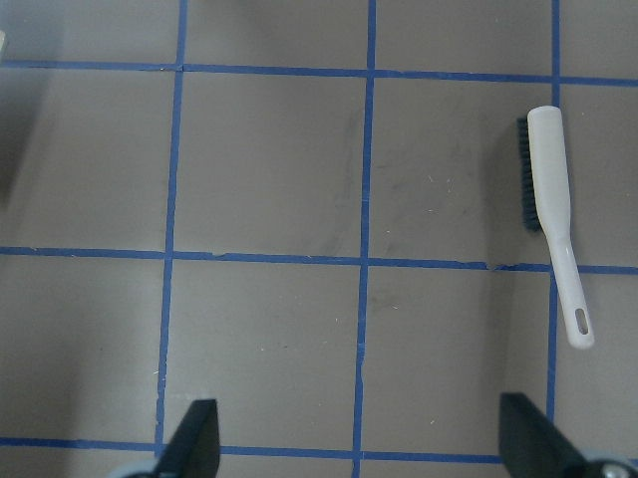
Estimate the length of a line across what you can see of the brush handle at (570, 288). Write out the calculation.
Physical span ≈ 12.0 cm
Endpoints: (560, 238), (583, 348)
Apparent span = √((583 - 560)² + (348 - 238)²) = 112 px
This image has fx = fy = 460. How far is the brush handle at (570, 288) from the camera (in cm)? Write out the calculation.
Distance from the camera = focal length × physical span / apparent span = 460 × 12.0 / 112 = 49.3 cm
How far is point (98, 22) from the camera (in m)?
0.581
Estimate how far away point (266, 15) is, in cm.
58.0
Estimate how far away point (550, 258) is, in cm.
57.1
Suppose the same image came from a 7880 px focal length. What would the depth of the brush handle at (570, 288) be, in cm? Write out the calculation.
Distance from the camera = focal length × physical span / apparent span = 7880 × 12.0 / 112 = 844.3 cm
